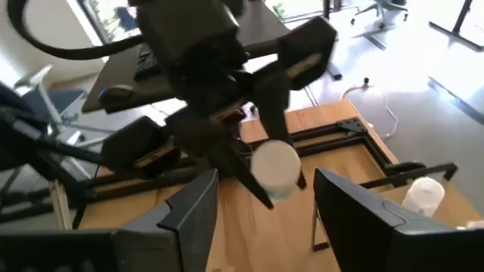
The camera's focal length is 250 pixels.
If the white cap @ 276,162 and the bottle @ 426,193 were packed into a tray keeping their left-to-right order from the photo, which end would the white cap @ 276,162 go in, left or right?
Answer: Left.
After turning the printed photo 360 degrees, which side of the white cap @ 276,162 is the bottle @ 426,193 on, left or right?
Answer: Right.
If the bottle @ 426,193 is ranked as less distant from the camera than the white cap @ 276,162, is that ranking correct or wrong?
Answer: Wrong.
